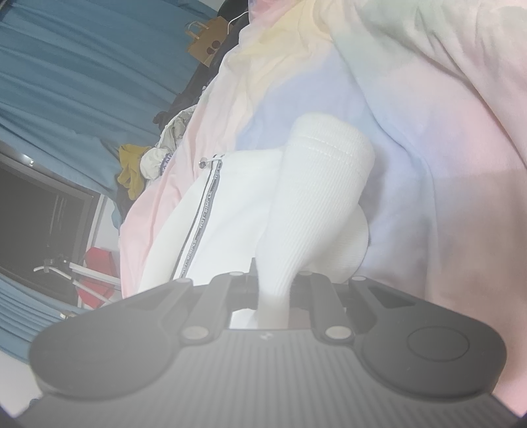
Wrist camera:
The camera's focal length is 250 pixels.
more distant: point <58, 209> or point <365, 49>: point <58, 209>
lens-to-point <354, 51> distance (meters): 0.181
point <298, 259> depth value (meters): 0.100
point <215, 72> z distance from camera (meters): 0.803
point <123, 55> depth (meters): 1.163
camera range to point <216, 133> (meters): 0.357
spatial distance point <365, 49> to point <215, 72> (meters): 0.788
